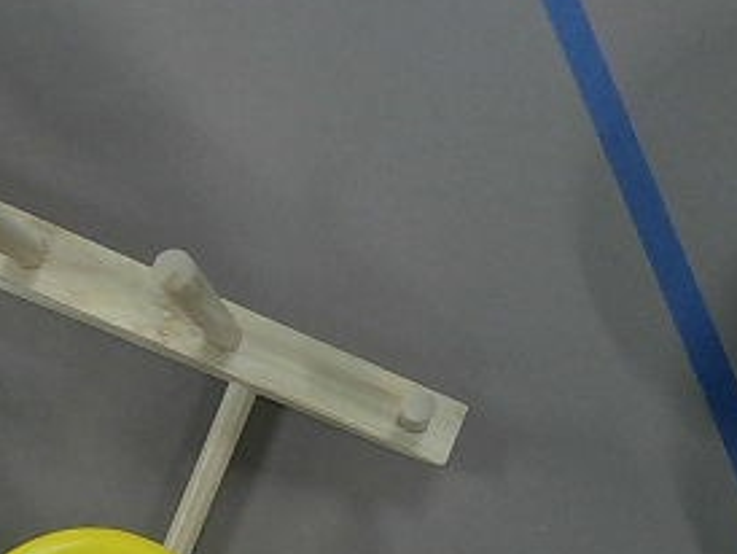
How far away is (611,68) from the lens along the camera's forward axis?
1.265 feet

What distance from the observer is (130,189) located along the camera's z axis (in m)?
0.383

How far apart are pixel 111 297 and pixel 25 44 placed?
0.341 ft

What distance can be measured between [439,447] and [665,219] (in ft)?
0.315

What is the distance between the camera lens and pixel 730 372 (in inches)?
14.61

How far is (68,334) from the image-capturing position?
1.231 feet

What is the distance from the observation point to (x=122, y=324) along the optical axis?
333 millimetres

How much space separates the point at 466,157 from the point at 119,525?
152 millimetres

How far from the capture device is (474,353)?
374 mm

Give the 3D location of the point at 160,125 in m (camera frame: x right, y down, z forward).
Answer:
(-0.064, -0.047, 0.386)

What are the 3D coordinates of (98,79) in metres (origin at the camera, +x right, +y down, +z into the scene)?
(-0.084, -0.061, 0.388)

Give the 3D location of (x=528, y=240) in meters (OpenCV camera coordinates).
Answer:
(0.047, -0.010, 0.378)

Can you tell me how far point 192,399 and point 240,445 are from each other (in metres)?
0.020

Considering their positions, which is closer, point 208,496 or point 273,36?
point 208,496

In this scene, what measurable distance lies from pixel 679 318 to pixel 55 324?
186mm

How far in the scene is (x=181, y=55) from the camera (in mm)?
389

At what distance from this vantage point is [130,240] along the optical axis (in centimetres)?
38.0

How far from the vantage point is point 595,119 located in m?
0.383

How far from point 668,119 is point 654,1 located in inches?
1.41
